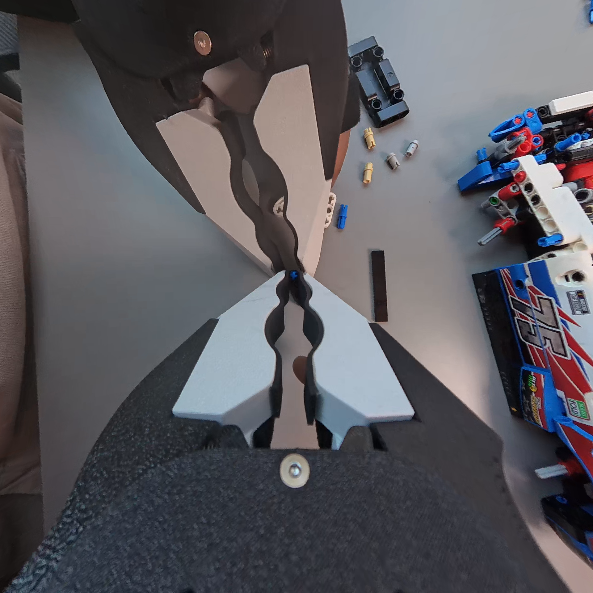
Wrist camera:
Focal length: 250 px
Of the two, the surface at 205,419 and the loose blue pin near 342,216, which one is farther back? The loose blue pin near 342,216.
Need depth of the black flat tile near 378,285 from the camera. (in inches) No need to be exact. Approximately 7 in.
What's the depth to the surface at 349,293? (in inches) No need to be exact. Approximately 7 in.
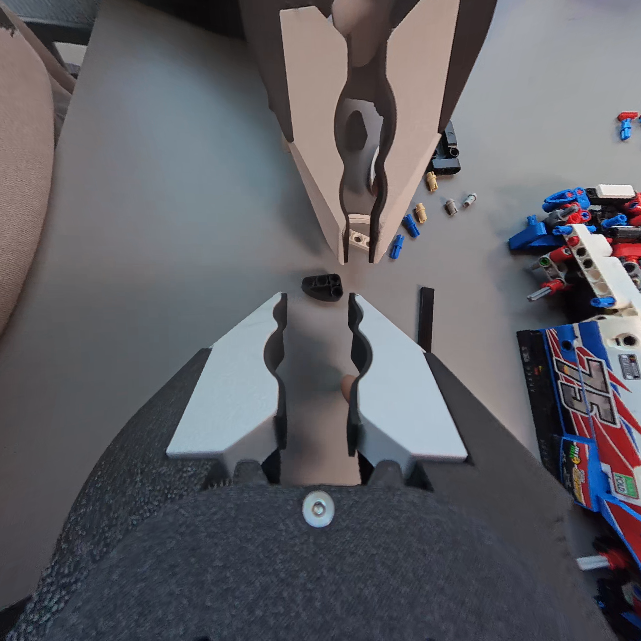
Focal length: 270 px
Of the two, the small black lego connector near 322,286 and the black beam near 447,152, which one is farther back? The black beam.
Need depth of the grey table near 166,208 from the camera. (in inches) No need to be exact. Approximately 6 in.
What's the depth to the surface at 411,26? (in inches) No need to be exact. Approximately 4 in.
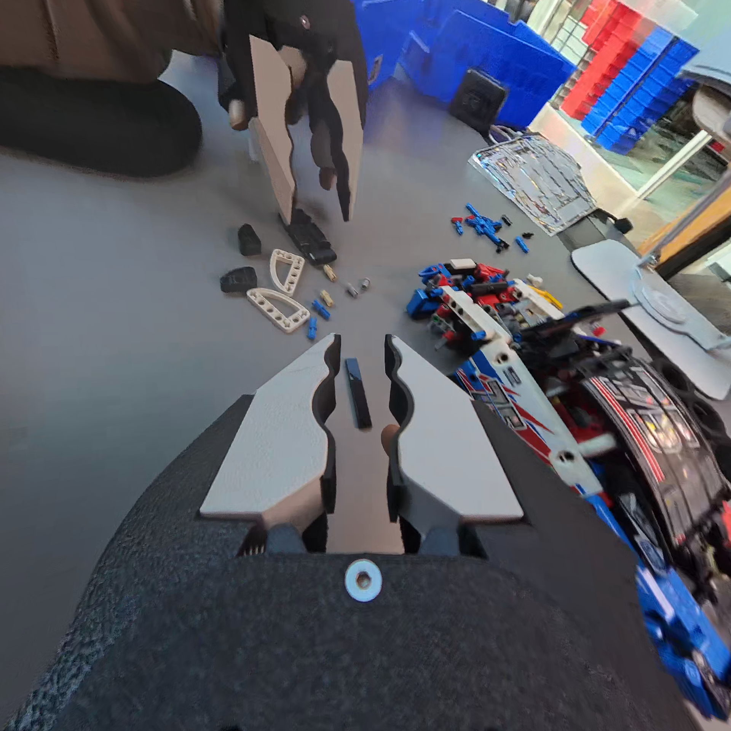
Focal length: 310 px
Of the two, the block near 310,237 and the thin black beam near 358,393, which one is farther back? The block.
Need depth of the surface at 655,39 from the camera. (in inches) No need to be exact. Approximately 128 in.
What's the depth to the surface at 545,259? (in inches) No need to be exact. Approximately 15 in.
